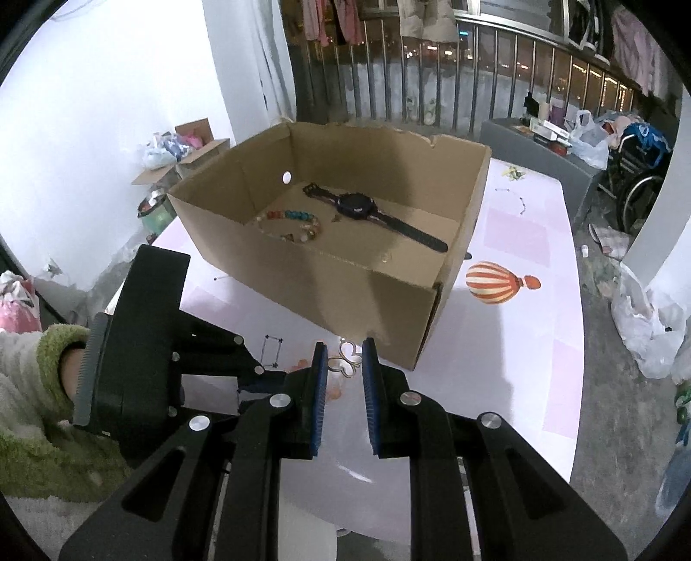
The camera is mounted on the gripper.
Between the cardboard box at (x=345, y=276) and point (x=196, y=121), what's the distance?
(A) 313.1 centimetres
(B) 661.0 centimetres
(C) 148.3 centimetres
(D) 70.2 centimetres
(C)
Between point (x=449, y=110) and the gold openwork pendant at (x=345, y=358), what's the distance?
(A) 63.0 centimetres
(B) 117.6 centimetres
(C) 33.8 centimetres
(D) 219.6 centimetres
(D)
Between point (x=333, y=98) and point (x=125, y=218), what's the distance?
(A) 193.3 centimetres
(B) 133.1 centimetres
(A)
Between point (x=196, y=165) and point (x=461, y=125), what's the distance?
(A) 191.0 centimetres
(B) 718.5 centimetres
(C) 462.0 centimetres
(D) 297.1 centimetres
(A)
